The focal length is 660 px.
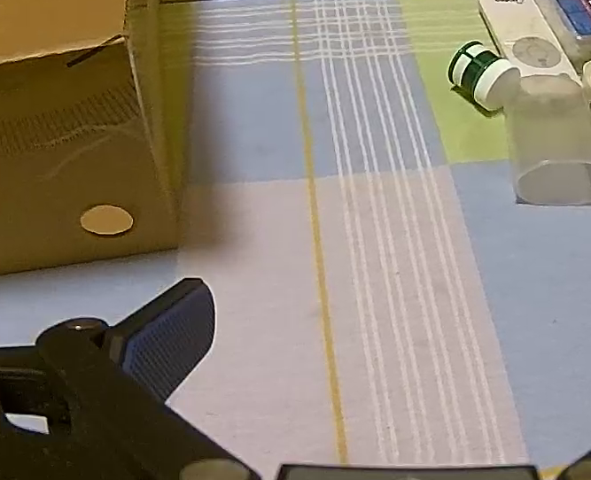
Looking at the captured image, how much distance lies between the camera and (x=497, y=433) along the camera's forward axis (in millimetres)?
268

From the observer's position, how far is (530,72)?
0.377 metres

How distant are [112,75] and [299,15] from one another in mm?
238

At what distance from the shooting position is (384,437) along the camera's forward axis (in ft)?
0.892

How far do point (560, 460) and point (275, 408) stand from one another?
124 millimetres

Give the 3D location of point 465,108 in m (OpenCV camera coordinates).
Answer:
(0.101, -0.078, 0.381)

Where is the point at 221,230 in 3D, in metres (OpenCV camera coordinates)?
(-0.037, -0.004, 0.336)

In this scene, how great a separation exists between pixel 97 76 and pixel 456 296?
188mm

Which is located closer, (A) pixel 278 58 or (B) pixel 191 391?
(B) pixel 191 391

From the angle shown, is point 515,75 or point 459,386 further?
point 515,75

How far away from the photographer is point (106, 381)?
86mm

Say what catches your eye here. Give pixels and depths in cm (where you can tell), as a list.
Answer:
- white remote control [529, 38]: 39.6 cm
- small green-capped bottle [480, 78]: 36.4 cm
- clear plastic cup [560, 149]
- blue-and-white packet [587, 7]: 38.9 cm

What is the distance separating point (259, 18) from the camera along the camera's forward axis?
1.438 feet

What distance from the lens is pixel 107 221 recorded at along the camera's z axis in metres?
0.300

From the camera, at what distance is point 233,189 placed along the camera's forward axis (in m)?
0.351

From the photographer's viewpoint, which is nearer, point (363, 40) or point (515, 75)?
point (515, 75)

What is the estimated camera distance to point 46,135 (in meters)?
0.250

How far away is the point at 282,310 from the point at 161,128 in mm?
105
